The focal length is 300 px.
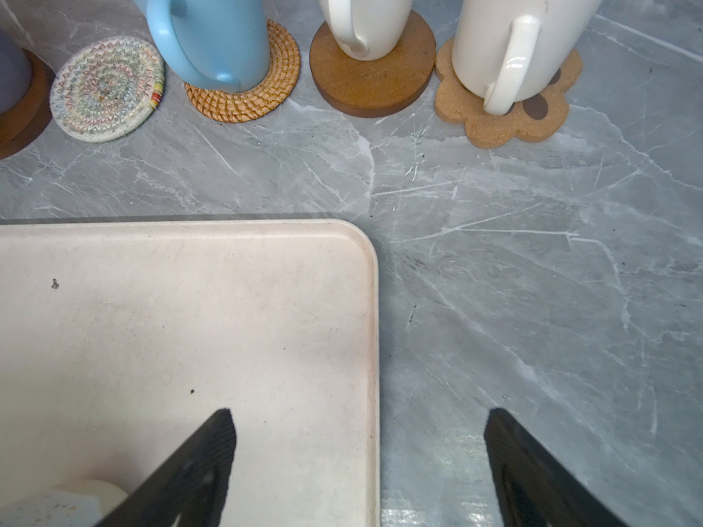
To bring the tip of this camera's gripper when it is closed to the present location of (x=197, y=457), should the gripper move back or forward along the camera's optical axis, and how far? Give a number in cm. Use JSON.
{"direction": "back", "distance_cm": 1.8}

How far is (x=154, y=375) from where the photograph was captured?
21.8 centimetres

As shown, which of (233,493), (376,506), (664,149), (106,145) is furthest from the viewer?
(106,145)

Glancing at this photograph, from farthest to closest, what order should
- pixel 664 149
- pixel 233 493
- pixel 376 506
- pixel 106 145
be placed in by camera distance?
pixel 106 145, pixel 664 149, pixel 233 493, pixel 376 506

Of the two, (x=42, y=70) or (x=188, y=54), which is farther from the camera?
(x=42, y=70)

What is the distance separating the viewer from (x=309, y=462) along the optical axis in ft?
0.64

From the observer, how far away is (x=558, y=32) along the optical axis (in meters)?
0.17

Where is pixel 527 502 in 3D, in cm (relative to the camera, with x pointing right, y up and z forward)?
(4.5, -5.7, 7.5)

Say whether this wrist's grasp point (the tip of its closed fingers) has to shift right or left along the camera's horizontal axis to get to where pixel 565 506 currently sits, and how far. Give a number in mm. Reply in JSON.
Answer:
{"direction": "right", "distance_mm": 40}

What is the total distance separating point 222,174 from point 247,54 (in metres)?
0.09

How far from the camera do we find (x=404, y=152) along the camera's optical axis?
9.44 inches

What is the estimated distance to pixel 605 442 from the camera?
0.18 metres

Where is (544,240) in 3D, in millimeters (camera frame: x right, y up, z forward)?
(144, 16, 212)

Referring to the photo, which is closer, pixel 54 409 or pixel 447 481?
pixel 447 481

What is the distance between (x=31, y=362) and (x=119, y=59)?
0.25 metres

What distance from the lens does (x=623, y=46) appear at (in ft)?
0.79

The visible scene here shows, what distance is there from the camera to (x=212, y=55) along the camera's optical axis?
215 millimetres

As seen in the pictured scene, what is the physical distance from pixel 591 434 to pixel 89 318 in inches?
14.05

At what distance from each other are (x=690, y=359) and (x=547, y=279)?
0.10 meters

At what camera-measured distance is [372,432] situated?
0.19 metres

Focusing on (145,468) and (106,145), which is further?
(106,145)

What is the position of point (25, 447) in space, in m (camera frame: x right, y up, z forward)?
(-0.223, -0.118, 0.217)

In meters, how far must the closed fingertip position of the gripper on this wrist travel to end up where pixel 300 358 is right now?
0.12

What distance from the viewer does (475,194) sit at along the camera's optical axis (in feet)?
0.74

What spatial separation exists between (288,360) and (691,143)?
34.4 centimetres

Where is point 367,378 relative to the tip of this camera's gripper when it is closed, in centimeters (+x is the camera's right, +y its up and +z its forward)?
(0.8, -2.4, 10.5)

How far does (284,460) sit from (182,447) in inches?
5.42
